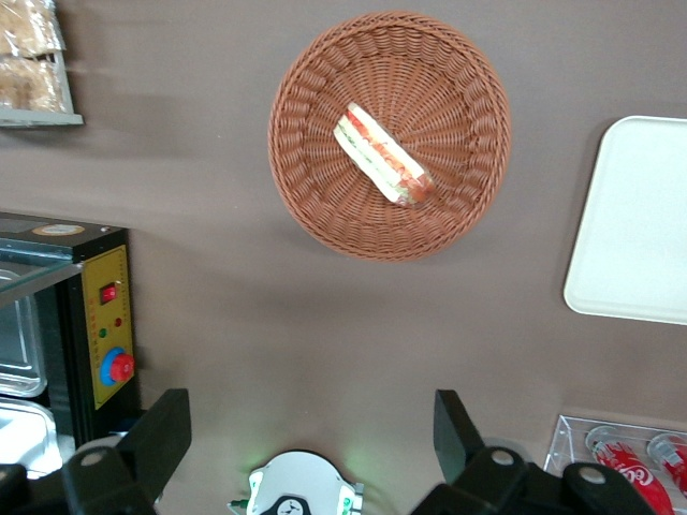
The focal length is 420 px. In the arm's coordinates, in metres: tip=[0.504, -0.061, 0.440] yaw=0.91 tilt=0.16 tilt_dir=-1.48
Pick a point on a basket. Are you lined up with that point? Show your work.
Basket: at (322, 182)
Going straight down, the gripper lands at: (372, 216)
Gap right in the image ~ -0.068 m
Gap up in the image ~ 0.045 m
Image right, in the arm's axes = (cos(yaw), sin(yaw)) = (cos(0.91), sin(0.91)) = (0.614, 0.790)
Image up, in the arm's axes = (-sin(yaw), cos(yaw)) = (-0.790, 0.614)
Move = gap right * image right + gap up * image up = -0.068 * (0.614, 0.790) + 0.045 * (-0.790, 0.614) = (-0.077, -0.026) m
Target = tip + move = (0.504, -0.061) + (-0.077, -0.026) = (0.427, -0.087) m
Length of the move = sqrt((-0.077)**2 + (-0.026)**2) = 0.081 m
Lined up (within 0.02 m)? 0.081 >= 0.02, so no
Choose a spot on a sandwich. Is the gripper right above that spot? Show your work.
Sandwich: at (382, 157)
Going straight down, the gripper lands at: (372, 216)
Gap right in the image ~ 0.016 m
Gap up in the image ~ 0.081 m
Image right, in the arm's axes = (cos(yaw), sin(yaw)) = (cos(0.91), sin(0.91)) = (0.614, 0.790)
Image up, in the arm's axes = (-sin(yaw), cos(yaw)) = (-0.790, 0.614)
Move = gap right * image right + gap up * image up = 0.016 * (0.614, 0.790) + 0.081 * (-0.790, 0.614) = (-0.054, 0.062) m
Target = tip + move = (0.504, -0.061) + (-0.054, 0.062) = (0.450, 0.001) m
Length of the move = sqrt((-0.054)**2 + 0.062**2) = 0.082 m
Lined up (within 0.02 m)? 0.082 >= 0.02, so no
